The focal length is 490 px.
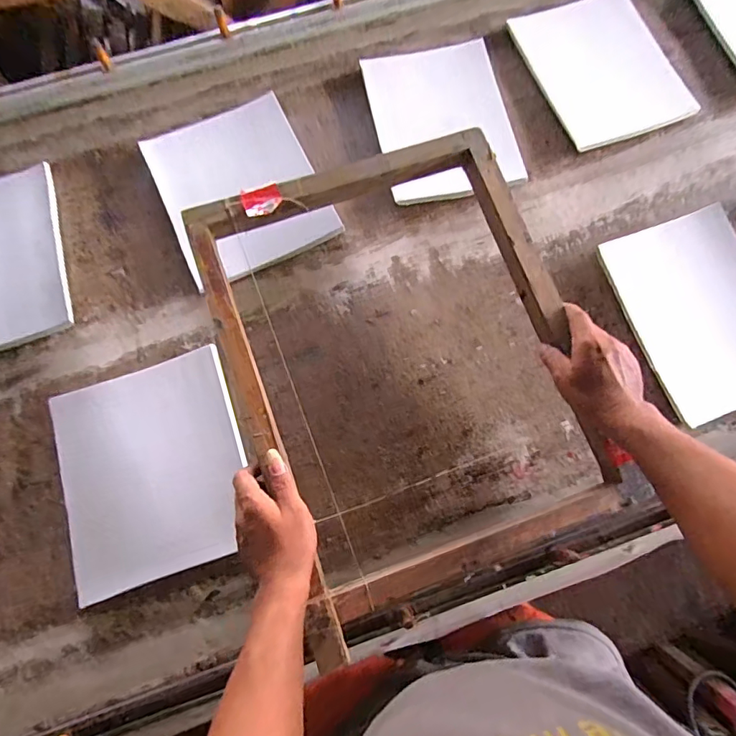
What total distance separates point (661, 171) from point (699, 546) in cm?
55.7

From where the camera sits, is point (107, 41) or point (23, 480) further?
point (107, 41)

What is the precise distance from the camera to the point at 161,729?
0.534 m

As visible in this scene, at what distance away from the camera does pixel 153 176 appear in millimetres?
706

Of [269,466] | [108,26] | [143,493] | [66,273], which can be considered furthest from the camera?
[108,26]

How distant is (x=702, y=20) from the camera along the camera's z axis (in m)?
0.790

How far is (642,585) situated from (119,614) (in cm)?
118.3

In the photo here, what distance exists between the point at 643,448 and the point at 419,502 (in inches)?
10.29

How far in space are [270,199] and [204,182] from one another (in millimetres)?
176

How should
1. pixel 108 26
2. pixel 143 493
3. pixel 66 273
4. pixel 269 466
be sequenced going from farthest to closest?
pixel 108 26 > pixel 66 273 > pixel 143 493 > pixel 269 466

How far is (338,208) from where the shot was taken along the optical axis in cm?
70.6

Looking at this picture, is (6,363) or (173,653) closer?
(173,653)

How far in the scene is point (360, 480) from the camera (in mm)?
615

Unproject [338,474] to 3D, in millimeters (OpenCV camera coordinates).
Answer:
(-37, 134, 614)

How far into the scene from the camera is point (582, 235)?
0.697 m

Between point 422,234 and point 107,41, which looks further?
point 107,41

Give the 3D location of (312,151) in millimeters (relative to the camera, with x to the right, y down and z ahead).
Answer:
(-85, -330, 745)

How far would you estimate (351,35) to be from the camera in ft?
2.576

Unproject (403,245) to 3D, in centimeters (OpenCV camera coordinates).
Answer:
(5.1, -17.6, 70.4)

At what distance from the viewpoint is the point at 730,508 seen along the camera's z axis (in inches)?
15.43

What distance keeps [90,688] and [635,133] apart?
3.358 feet

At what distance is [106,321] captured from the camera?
26.49 inches

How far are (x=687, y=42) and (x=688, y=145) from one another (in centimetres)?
19.9
